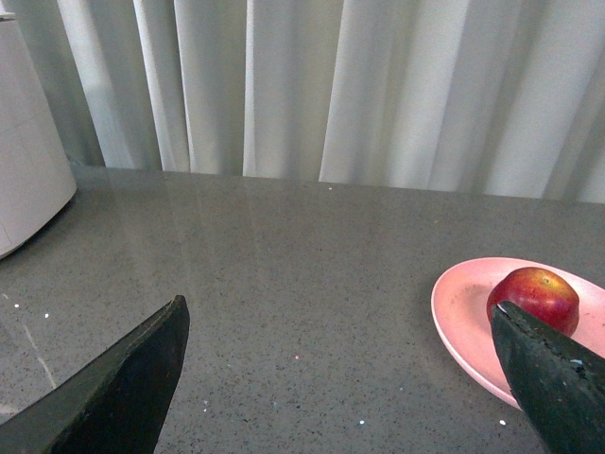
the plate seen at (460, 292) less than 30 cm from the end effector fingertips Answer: No.
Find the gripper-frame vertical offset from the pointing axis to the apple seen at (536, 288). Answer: Down by 16.4 cm.
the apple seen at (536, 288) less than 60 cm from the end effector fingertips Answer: Yes.
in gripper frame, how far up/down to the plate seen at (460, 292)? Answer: Down by 22.2 cm.
